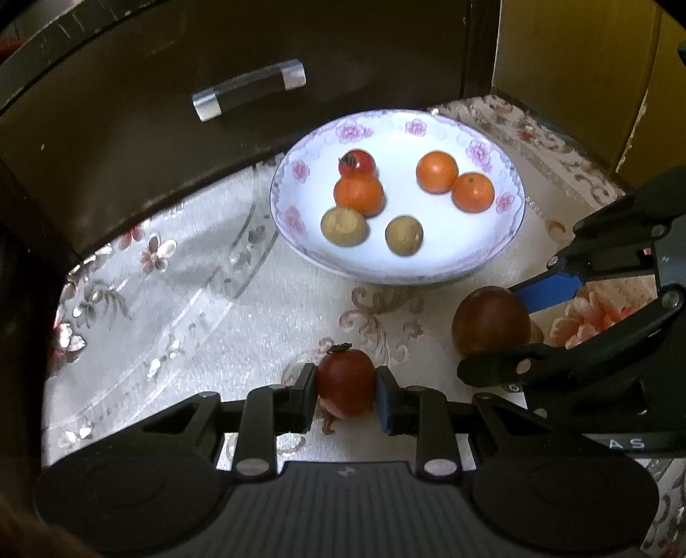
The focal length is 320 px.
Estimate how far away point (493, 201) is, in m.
0.21
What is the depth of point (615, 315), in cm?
17.2
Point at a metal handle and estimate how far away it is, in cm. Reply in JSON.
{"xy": [248, 89], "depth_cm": 20.0}
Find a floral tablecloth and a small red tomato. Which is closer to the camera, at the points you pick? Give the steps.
Floral tablecloth: at (193, 300), depth ≈ 21.6 cm
Small red tomato: at (346, 381), depth ≈ 14.2 cm
Compare the depths: 14.2 < 21.6
Answer: small red tomato
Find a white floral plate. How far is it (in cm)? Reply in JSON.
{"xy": [457, 240], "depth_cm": 20.9}
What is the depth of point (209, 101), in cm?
19.3
